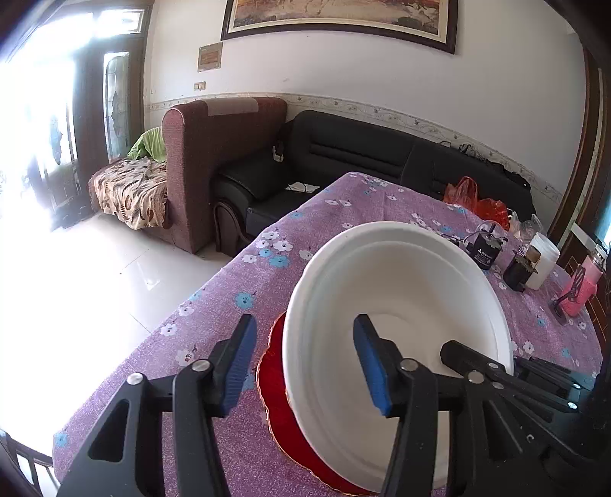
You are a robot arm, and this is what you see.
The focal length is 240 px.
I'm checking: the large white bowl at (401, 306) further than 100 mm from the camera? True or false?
true
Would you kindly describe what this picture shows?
A black gripper is at a white bowl and a red dish above a table with a purple floral cloth, in a bright room with a dark sofa and a framed picture on the wall.
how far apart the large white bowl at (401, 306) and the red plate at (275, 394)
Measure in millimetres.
111
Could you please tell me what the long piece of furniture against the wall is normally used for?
It is normally used for sitting and relaxing.
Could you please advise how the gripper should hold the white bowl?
Gently, by the rim
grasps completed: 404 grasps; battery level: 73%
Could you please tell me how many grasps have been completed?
404 grasps have been completed.
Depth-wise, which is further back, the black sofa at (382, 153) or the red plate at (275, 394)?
black sofa
